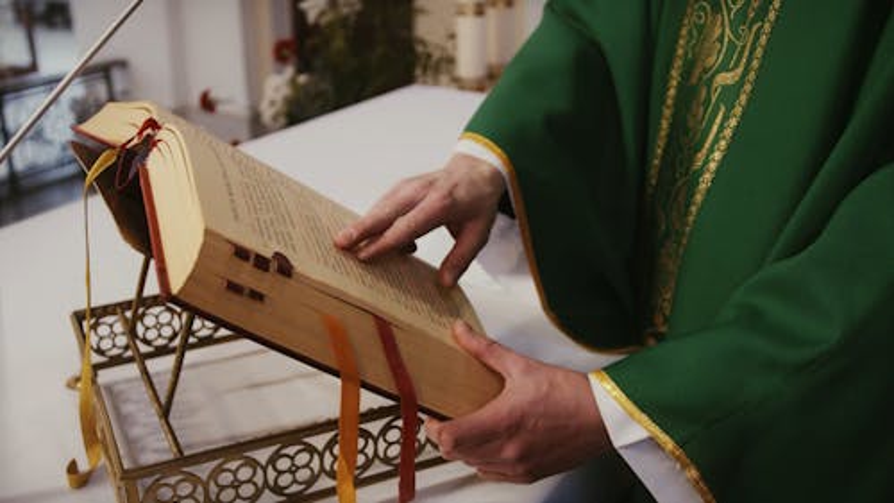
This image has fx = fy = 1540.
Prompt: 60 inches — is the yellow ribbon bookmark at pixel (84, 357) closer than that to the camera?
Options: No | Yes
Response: Yes

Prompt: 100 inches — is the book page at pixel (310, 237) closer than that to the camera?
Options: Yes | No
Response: Yes

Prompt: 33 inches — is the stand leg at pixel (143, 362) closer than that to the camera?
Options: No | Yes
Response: No

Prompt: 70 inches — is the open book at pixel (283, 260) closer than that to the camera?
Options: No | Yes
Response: Yes

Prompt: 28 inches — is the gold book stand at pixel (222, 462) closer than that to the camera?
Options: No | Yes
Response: No

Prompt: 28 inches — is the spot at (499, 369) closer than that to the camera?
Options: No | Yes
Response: No

